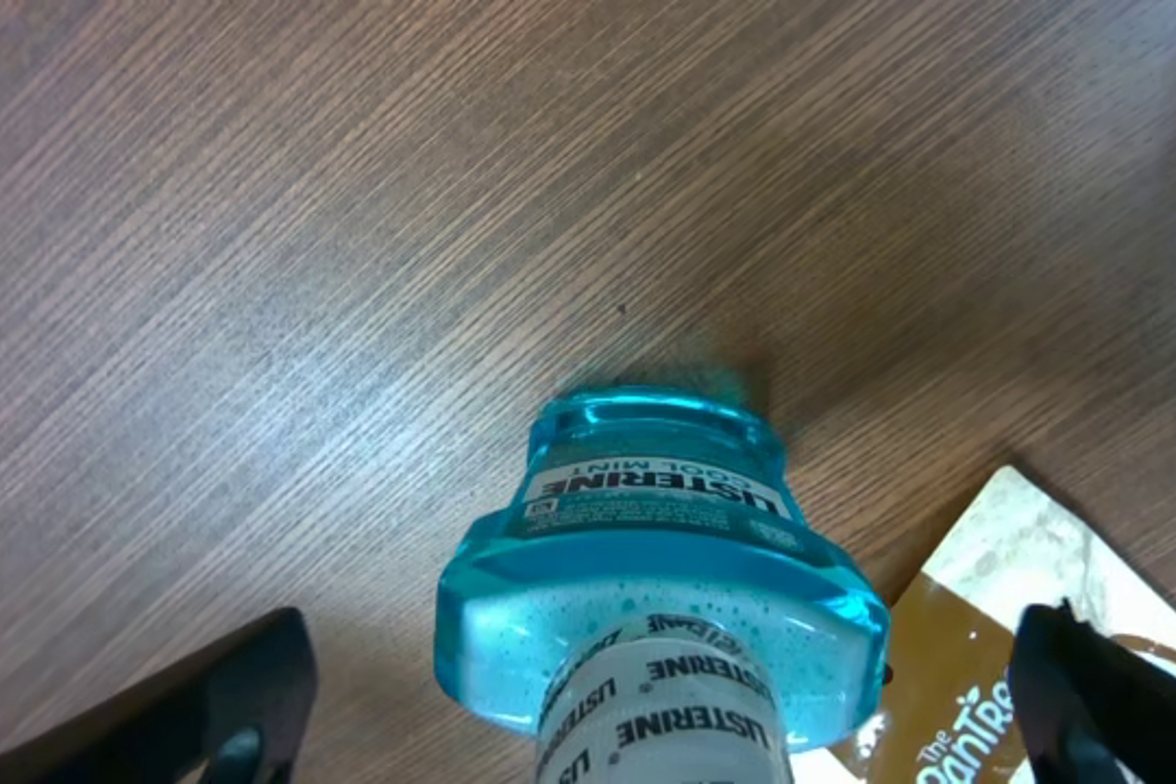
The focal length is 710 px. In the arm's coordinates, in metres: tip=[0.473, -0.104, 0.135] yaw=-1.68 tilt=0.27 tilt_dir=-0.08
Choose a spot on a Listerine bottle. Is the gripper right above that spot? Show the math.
Listerine bottle: at (660, 584)
Spot straight below the gripper: (658, 643)
Offset right in the image ≈ 0.000 m
Offset up in the image ≈ 0.003 m
Image right, in the arm's axes = (cos(yaw), sin(yaw)) = (cos(-1.68), sin(-1.68)) = (-0.109, -0.994)
Image up, in the arm's axes = (-sin(yaw), cos(yaw)) = (0.994, -0.109)
Move = offset right × image right + offset up × image up = 0.000 × (-0.109, -0.994) + 0.003 × (0.994, -0.109) = (0.003, 0.000) m
Goal = tip + move = (0.473, -0.104) + (0.003, 0.000) = (0.476, -0.104) m
Distance to move = √(0.003² + 0.000²) = 0.003 m
Lined up (within 0.02 m)? 0.003 < 0.02, so yes
